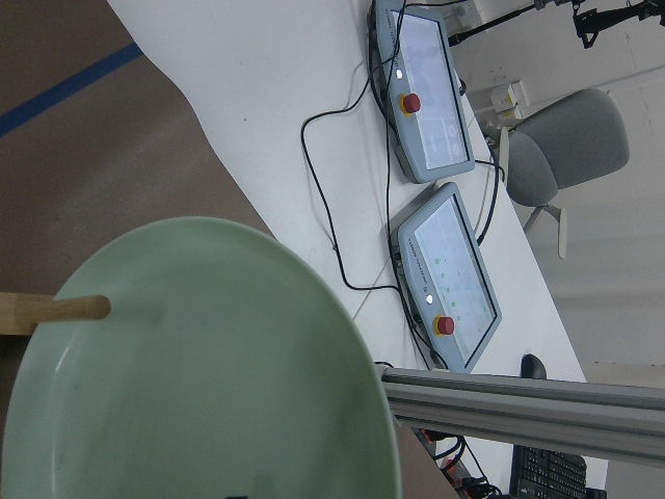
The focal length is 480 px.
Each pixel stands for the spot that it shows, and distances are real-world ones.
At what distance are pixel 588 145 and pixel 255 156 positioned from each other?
1358 millimetres

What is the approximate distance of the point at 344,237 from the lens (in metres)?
0.674

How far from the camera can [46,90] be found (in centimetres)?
31.1

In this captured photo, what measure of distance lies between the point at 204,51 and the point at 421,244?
41.9cm

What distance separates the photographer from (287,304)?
18.9cm

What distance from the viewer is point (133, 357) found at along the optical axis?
21.8 cm

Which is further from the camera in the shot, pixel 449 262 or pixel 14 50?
pixel 449 262

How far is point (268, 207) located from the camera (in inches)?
22.76

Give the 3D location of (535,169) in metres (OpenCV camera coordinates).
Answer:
(0.683, -0.278, 1.630)

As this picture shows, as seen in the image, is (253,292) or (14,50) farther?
(14,50)

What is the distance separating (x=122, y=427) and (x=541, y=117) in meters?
1.589

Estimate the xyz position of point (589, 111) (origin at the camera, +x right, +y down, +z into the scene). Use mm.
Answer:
(776, -425, 1459)

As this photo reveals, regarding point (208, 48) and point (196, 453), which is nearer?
point (196, 453)

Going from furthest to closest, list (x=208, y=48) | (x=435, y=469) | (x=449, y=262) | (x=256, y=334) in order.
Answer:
(x=449, y=262)
(x=435, y=469)
(x=208, y=48)
(x=256, y=334)

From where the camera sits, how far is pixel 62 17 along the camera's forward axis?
1.058 feet

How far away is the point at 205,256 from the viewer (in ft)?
0.669

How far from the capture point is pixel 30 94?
304mm

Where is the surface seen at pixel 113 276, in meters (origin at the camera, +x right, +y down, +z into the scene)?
(-0.097, 0.010, 0.213)

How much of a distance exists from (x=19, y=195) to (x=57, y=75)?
0.282 feet

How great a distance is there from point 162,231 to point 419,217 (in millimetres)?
602

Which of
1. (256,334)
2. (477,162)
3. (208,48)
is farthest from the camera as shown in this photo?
(477,162)

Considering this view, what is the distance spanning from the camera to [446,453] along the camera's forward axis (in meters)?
0.717

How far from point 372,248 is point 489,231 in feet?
1.317
